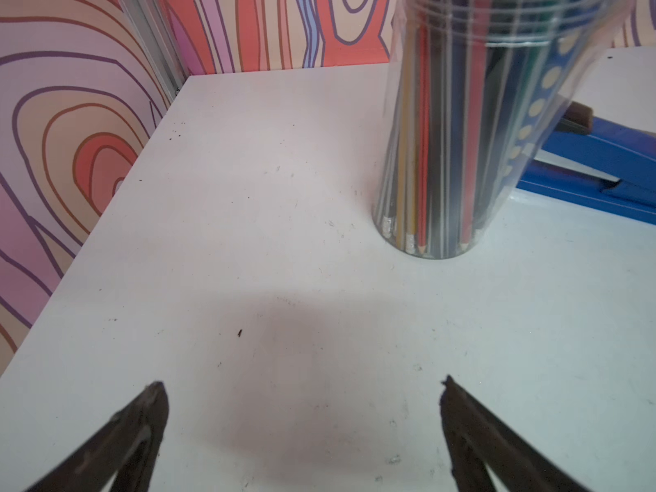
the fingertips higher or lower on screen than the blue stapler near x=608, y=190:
lower
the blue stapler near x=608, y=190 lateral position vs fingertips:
right: 224 mm
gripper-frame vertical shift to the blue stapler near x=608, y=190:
up: 29 mm
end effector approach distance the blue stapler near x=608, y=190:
132 mm
